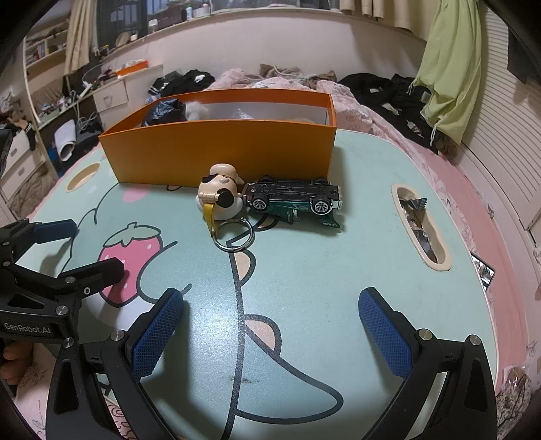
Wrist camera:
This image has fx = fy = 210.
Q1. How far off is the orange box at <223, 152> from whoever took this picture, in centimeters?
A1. 16.1 cm

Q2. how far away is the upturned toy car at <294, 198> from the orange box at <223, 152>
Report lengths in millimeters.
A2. 70 mm

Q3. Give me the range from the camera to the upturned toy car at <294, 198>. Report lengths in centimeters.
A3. 14.8 cm

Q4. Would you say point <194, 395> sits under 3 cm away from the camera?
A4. no

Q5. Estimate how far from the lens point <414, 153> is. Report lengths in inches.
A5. 20.0 in

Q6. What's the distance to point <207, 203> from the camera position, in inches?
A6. 5.6 in

